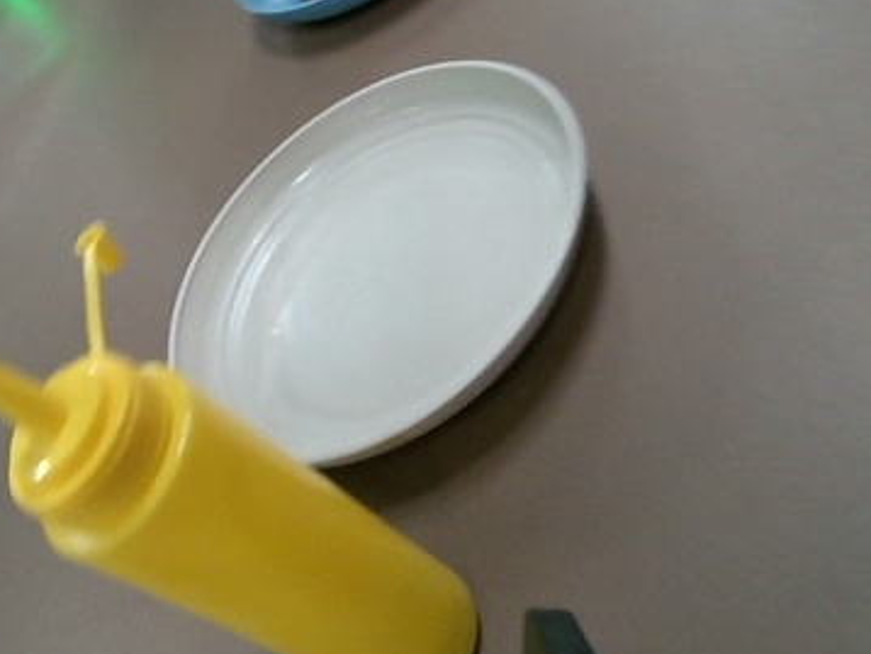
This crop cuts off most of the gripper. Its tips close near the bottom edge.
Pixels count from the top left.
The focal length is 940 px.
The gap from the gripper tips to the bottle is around 1.5 in.
